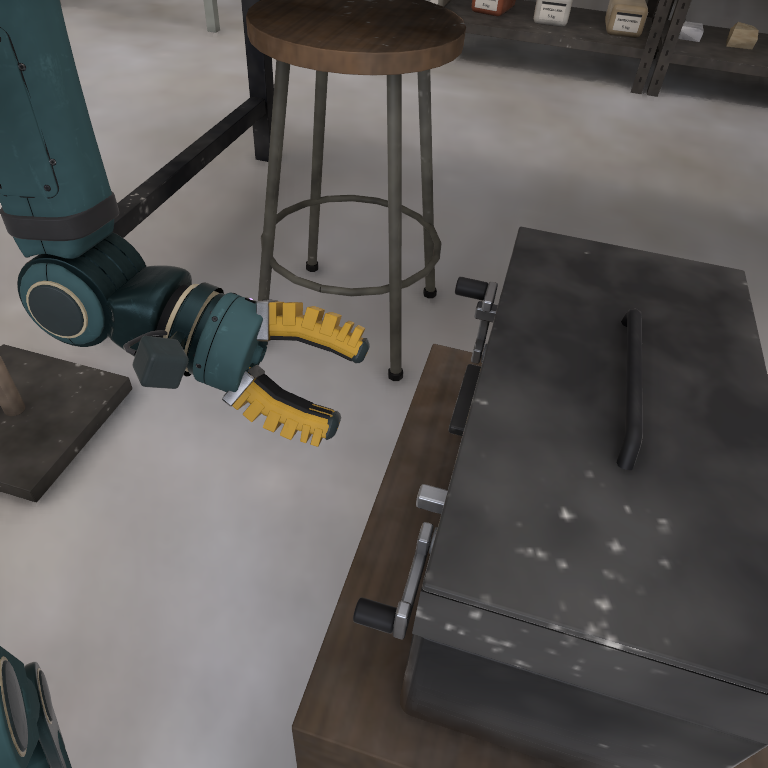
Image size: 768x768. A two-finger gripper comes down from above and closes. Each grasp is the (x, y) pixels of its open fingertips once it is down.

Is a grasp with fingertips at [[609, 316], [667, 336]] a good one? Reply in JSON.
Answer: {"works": false, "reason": "off_balance"}

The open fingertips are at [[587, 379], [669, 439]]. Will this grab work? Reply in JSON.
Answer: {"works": true}

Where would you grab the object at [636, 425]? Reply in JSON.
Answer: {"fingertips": [[603, 380], [652, 391]]}

